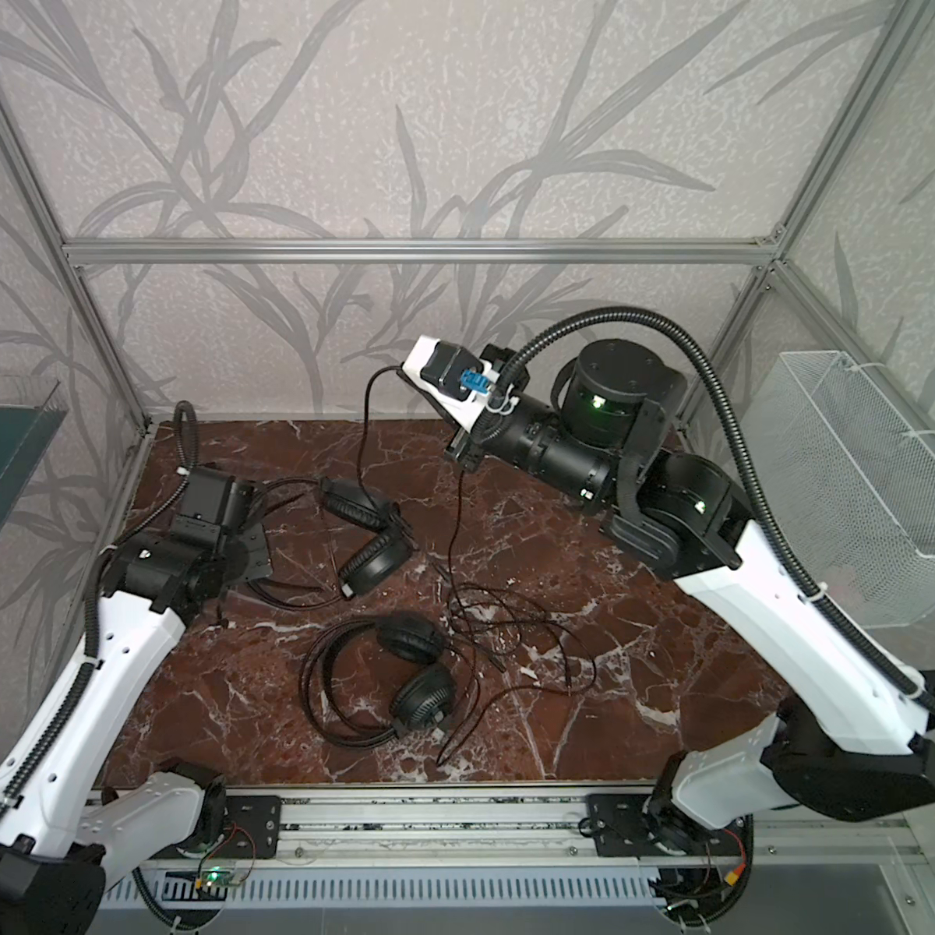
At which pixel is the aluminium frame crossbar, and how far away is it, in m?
(80, 254), 0.956 m
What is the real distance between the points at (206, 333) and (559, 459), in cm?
87.0
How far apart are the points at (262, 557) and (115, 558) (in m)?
0.19
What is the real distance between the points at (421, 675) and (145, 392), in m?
0.83
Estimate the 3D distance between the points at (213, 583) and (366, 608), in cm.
46.1
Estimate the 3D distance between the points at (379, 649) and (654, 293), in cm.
81.2
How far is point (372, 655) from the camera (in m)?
0.91
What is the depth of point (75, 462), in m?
1.04
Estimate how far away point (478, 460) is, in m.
0.50
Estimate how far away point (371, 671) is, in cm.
89.3
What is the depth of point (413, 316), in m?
1.10
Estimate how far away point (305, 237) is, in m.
0.96
